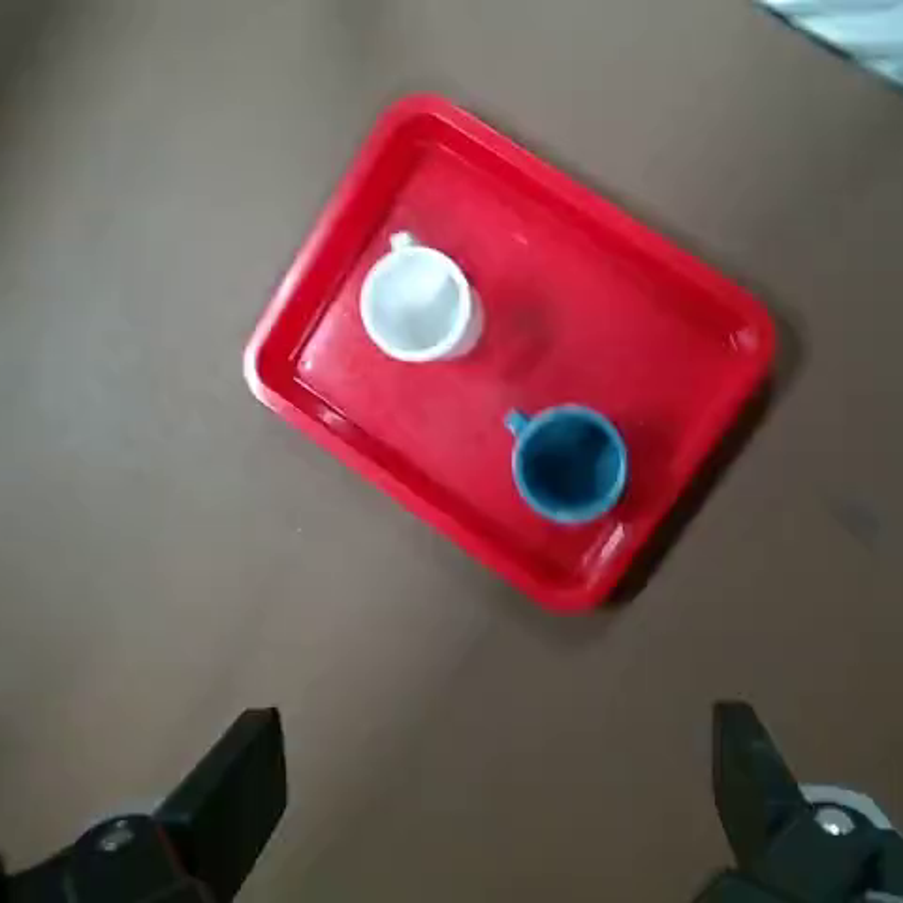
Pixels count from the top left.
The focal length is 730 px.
Prompt: Can I get the width of the white cup at x=416, y=309 in inches? Just the number.
Response: 3.6

Prompt: From the camera, how far is the red tray at x=683, y=311 in inches? Just the number.
Response: 21.0

